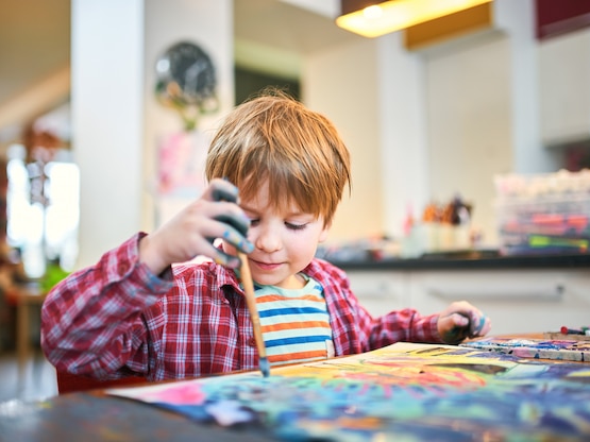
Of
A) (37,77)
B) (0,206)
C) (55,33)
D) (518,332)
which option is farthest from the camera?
(0,206)

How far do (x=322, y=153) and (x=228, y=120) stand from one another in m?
0.15

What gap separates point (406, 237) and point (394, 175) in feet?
4.25

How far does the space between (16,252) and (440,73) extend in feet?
22.1

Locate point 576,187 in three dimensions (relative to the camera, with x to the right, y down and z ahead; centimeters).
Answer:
(79, -9, 177)

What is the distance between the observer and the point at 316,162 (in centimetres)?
87

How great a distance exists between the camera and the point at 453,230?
243 cm

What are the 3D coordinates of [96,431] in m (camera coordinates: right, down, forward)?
(-0.13, 0.13, 0.40)

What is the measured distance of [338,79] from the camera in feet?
12.7

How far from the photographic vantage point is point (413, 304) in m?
2.02

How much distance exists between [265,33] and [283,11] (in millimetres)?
442

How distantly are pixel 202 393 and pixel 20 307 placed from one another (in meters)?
4.28

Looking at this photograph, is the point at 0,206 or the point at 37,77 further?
the point at 0,206

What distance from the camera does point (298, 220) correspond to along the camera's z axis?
0.83 meters

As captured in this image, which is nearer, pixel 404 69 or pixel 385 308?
pixel 385 308

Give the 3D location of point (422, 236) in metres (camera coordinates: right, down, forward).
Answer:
(0.47, 0.06, 2.32)

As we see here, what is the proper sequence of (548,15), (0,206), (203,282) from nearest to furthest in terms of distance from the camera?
(203,282) < (548,15) < (0,206)

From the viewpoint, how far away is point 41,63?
6518mm

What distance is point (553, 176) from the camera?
1.85 meters

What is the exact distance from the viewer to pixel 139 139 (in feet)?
7.88

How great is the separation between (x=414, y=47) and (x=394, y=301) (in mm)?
2065

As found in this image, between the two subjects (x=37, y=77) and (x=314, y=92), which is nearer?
(x=314, y=92)

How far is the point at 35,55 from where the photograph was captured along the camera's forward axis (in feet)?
20.5
